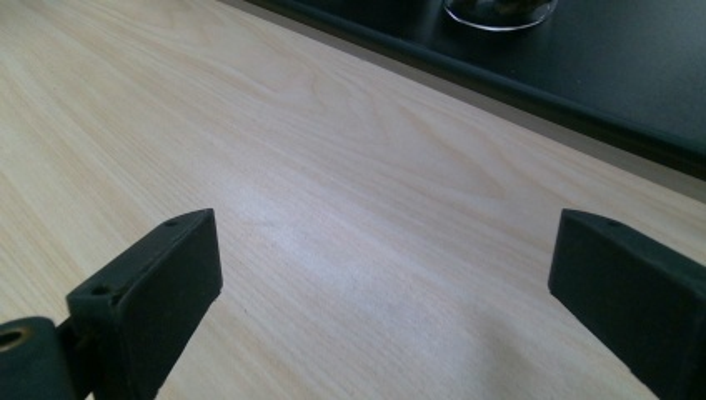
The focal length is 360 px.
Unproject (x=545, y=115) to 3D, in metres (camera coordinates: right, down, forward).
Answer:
(0.091, -0.040, 0.170)

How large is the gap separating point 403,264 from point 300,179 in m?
0.061

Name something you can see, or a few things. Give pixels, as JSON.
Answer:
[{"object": "jar", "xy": [500, 9]}]

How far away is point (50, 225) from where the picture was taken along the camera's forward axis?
0.162 m

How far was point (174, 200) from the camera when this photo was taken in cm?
16.3

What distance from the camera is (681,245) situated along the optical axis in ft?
0.437

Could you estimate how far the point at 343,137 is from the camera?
17.6 cm

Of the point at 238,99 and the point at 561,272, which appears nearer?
the point at 561,272

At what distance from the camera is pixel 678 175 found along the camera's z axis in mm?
150

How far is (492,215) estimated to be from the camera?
0.480ft

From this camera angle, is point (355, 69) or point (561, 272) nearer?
point (561, 272)

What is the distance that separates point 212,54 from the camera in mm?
226

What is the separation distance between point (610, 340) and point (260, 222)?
12.3cm

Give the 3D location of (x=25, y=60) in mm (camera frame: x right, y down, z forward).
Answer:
(-220, -94, 243)

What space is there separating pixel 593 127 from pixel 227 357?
0.175 meters

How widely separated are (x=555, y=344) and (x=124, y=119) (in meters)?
0.227

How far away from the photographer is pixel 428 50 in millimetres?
186

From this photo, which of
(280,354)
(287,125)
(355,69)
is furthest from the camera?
(355,69)
